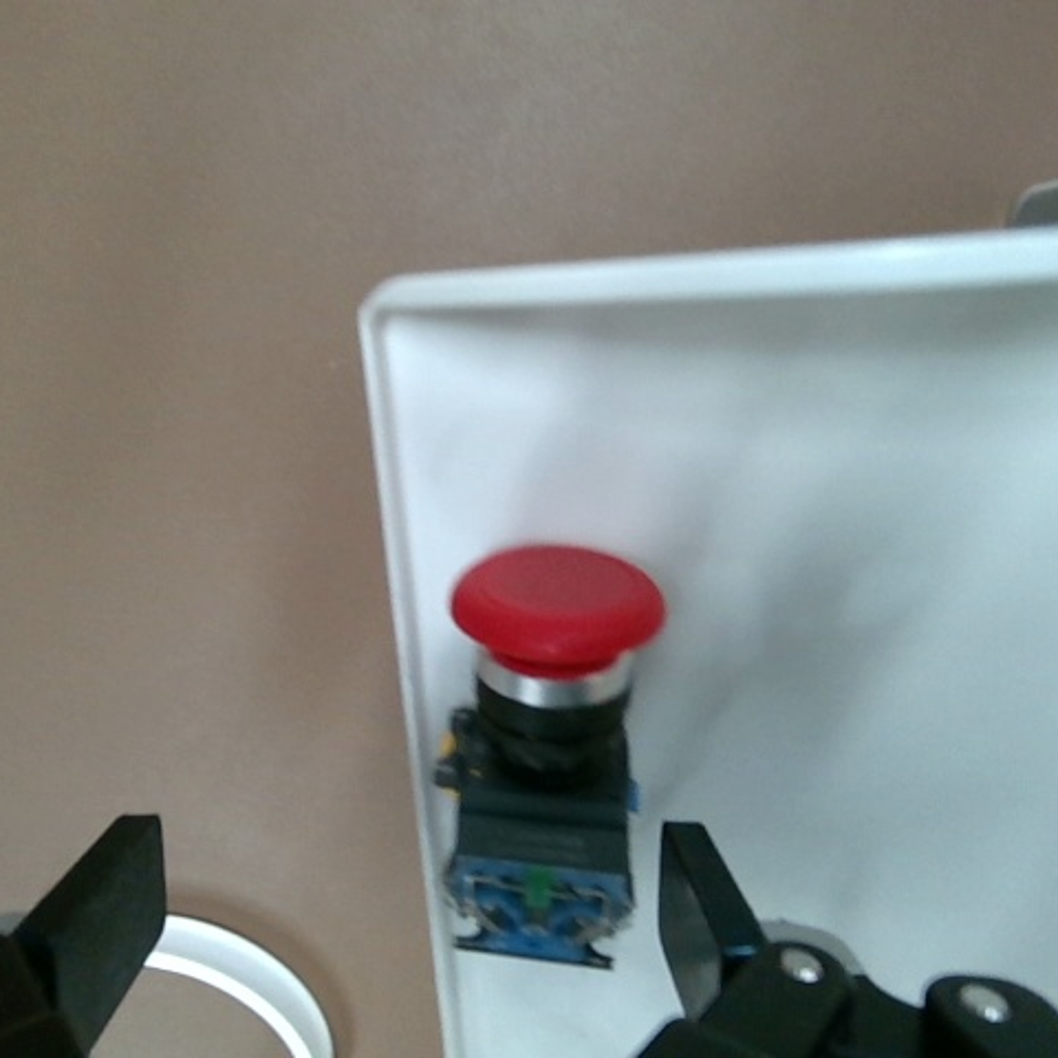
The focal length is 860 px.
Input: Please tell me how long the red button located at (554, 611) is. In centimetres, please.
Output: I'd put the red button located at (554, 611) at 3.9 cm.
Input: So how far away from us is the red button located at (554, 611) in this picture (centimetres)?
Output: Looks like 15.0 cm.
